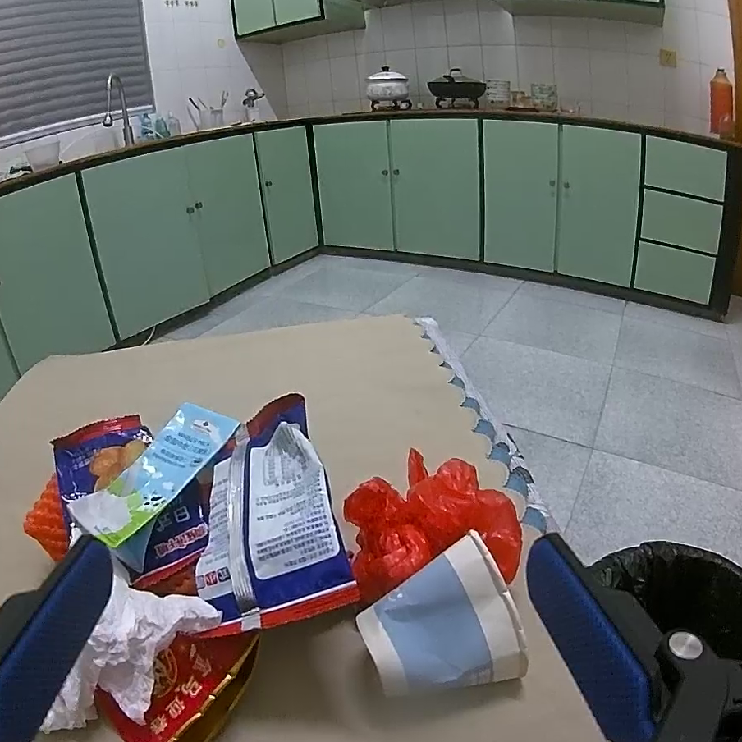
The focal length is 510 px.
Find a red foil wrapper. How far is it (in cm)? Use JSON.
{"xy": [186, 709], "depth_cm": 21.5}
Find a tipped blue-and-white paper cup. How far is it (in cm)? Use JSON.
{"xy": [441, 631], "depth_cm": 22.8}
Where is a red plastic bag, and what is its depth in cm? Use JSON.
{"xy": [432, 512], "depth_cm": 27.7}
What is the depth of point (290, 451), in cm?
27.9
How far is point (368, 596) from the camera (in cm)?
27.6
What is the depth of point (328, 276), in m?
2.464
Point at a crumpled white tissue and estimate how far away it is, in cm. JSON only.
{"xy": [129, 627], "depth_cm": 22.0}
